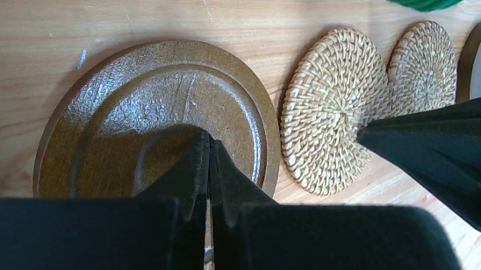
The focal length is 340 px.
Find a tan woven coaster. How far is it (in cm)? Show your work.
Location: (338, 91)
Endpoints: (302, 187), (365, 35)
Size in the image = √((365 − 302)² + (187 − 35)²) = 165 px
Actual size ≈ 10.0 cm
Distance from the camera = focal length × actual size / size in the image = 340 × 10.0 / 165 = 20.6 cm
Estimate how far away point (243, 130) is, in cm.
15.7
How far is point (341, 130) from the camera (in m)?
0.20
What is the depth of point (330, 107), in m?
0.19
